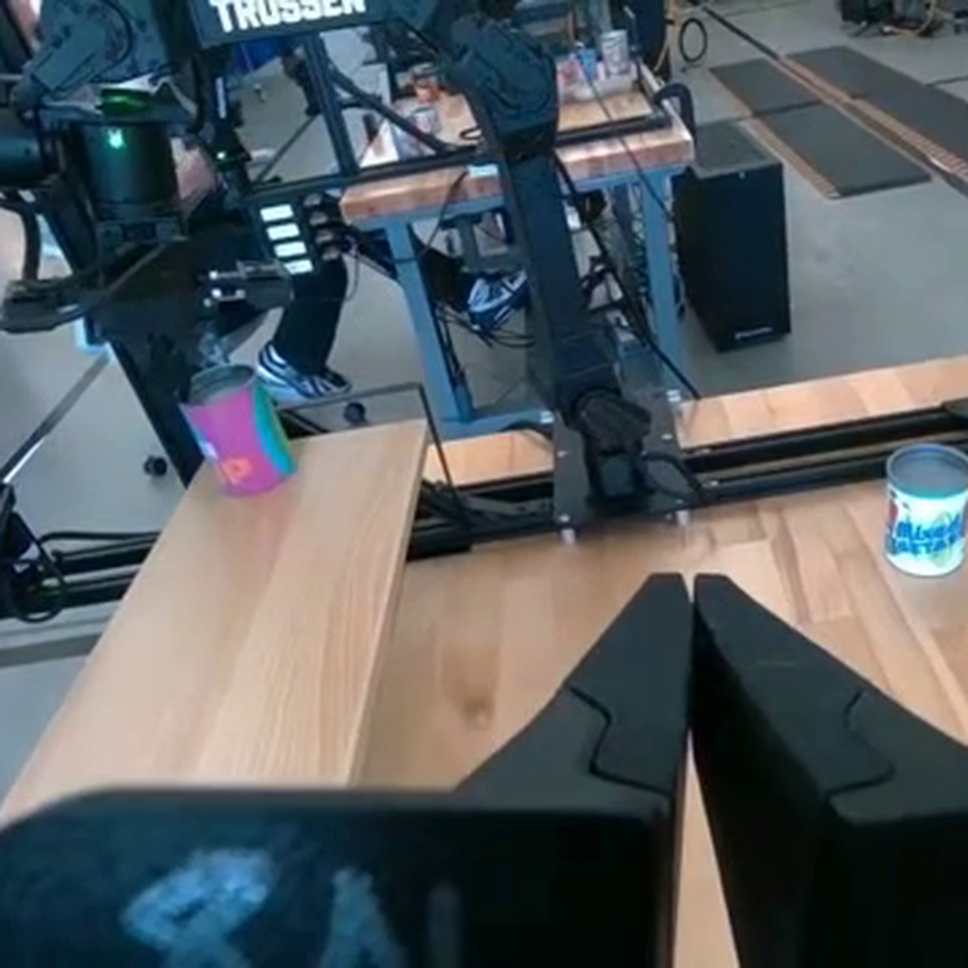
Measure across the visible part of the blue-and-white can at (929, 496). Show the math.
Real span ≈ 10.5 cm
Opposite edges: (926, 576), (931, 445)
Apparent span = √((931 - 926)² + (576 - 445)²) = 131 px
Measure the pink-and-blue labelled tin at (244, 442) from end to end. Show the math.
Real span ≈ 10.1 cm
Opposite edges: (210, 368), (267, 490)
Apparent span = √((267 - 210)² + (490 - 368)²) = 135 px
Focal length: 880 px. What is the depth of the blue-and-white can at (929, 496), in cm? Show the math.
Depth = focal length · real span / apparent span = 880 · 10.5 / 131 = 70.5 cm
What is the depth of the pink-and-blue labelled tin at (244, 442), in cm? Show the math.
Depth = focal length · real span / apparent span = 880 · 10.1 / 135 = 65.8 cm
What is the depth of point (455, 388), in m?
2.213
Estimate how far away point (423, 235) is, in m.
2.016
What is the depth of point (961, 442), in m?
0.808
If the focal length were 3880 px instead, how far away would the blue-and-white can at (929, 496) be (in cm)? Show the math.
Depth = focal length · real span / apparent span = 3880 · 10.5 / 131 = 311.0 cm
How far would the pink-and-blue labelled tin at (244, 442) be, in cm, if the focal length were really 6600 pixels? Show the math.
Depth = focal length · real span / apparent span = 6600 · 10.1 / 135 = 493.8 cm
